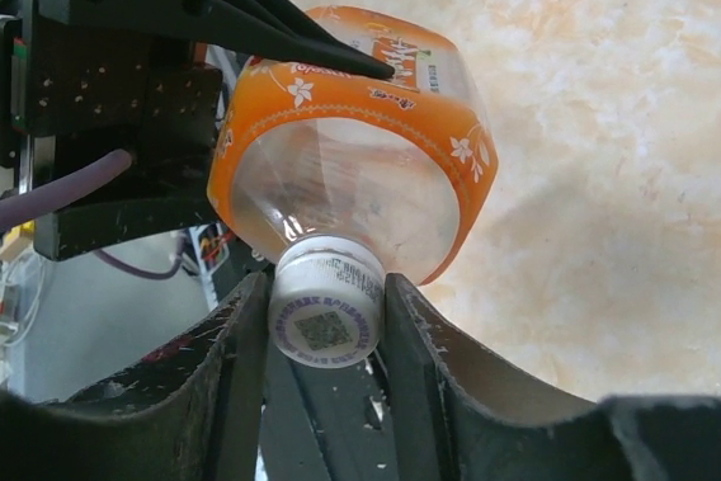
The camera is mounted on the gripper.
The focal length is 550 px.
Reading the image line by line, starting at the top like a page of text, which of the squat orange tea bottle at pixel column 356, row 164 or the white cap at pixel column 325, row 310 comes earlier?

The squat orange tea bottle.

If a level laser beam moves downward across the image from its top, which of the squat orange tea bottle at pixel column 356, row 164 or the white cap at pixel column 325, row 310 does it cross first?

The squat orange tea bottle.

